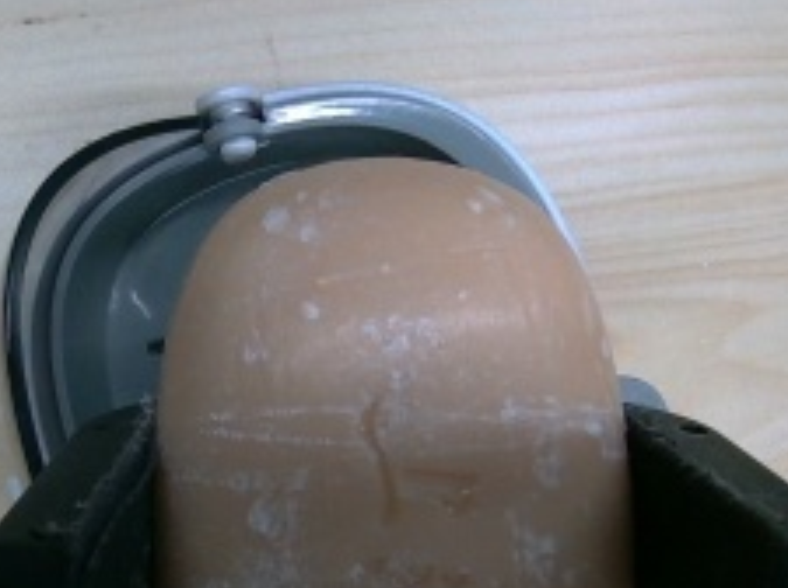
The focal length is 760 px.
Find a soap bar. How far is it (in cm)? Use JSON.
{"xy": [397, 551], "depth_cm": 8.1}
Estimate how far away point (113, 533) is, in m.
0.08
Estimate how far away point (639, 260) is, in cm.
18.3
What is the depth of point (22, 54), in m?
0.15
